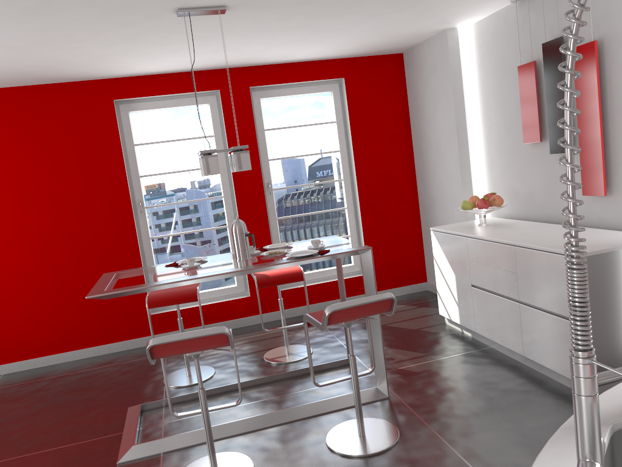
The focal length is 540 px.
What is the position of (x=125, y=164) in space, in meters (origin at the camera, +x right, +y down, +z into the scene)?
(-1.80, -0.67, 5.23)

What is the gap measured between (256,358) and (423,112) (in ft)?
9.72

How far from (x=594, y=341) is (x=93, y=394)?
11.7 feet

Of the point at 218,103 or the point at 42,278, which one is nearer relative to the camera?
the point at 42,278

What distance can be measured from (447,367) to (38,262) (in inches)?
149

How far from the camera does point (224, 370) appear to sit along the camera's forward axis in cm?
439

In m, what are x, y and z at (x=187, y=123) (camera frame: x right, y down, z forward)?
(-1.23, -1.10, 5.39)

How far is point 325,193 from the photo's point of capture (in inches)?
229

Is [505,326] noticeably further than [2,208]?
No

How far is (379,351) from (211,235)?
8.66 ft

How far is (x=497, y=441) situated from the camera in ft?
9.30

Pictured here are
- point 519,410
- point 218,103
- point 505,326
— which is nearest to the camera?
point 519,410

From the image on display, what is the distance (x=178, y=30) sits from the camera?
3.77 m

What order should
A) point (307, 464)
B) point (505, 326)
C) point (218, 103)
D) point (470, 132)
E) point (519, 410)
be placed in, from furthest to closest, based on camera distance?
point (218, 103) > point (470, 132) > point (505, 326) > point (519, 410) > point (307, 464)

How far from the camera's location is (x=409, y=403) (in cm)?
339

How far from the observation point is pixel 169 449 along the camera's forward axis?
319 centimetres

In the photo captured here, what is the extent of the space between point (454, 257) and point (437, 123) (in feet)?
5.08

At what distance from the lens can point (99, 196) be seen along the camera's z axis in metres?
5.13

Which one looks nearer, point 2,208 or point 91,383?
point 91,383

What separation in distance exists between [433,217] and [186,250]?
259cm

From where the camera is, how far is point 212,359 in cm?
469

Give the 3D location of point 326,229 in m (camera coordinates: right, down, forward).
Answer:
(0.17, -0.04, 5.85)

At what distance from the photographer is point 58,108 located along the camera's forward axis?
497 centimetres
